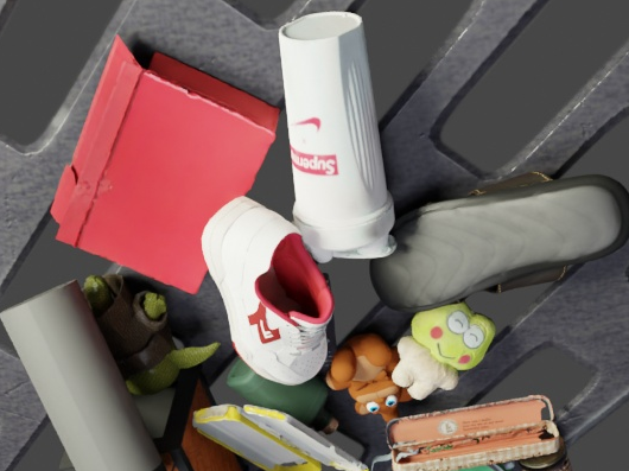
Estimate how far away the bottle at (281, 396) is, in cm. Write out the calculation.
Opposite edges: (225, 376), (335, 419)
Physical size across the line of sight ~ 13.0 cm
Apparent size = sqrt((335 - 225)**2 + (419 - 376)**2) = 118 px
Focal length ~ 1090 px
Distance from the camera = focal length * physical size / apparent size = 1090 * 13.0 / 118 = 120.1 cm
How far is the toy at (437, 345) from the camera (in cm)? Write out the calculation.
Opposite edges: (467, 305), (410, 398)
Physical size across the line of sight ~ 11.3 cm
Apparent size = sqrt((467 - 410)**2 + (398 - 305)**2) = 109 px
Distance from the camera = focal length * physical size / apparent size = 1090 * 11.3 / 109 = 113.0 cm
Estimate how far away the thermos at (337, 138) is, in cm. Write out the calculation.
Opposite edges: (326, 11), (347, 258)
Physical size across the line of sight ~ 22.5 cm
Apparent size = sqrt((347 - 326)**2 + (258 - 11)**2) = 248 px
Distance from the camera = focal length * physical size / apparent size = 1090 * 22.5 / 248 = 98.9 cm
